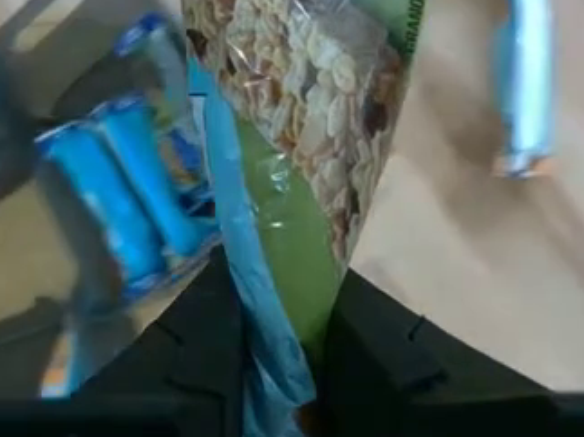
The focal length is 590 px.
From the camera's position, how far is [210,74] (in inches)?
2.93

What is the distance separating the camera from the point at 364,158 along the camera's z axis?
0.083m

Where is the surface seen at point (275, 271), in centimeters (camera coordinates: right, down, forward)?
(-0.2, 0.7, 8.0)

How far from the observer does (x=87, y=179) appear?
374mm

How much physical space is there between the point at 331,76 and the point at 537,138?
0.891ft

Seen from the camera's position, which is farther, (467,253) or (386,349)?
(467,253)

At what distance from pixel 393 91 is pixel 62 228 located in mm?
311

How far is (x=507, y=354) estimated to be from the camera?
337 millimetres

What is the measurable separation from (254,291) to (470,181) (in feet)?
0.953

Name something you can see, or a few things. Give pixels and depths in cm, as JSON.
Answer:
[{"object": "granola bar", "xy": [288, 73], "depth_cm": 7.6}]

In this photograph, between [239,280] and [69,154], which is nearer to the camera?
[239,280]

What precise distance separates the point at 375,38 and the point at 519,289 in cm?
28.5

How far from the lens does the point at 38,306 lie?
1.340 feet

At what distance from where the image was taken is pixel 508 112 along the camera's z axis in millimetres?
324

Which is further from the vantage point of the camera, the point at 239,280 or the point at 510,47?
the point at 510,47

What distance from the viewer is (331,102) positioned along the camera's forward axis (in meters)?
0.079

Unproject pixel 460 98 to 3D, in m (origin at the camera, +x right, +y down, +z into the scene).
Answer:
(0.098, -0.071, 0.355)

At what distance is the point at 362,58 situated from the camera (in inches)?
3.19
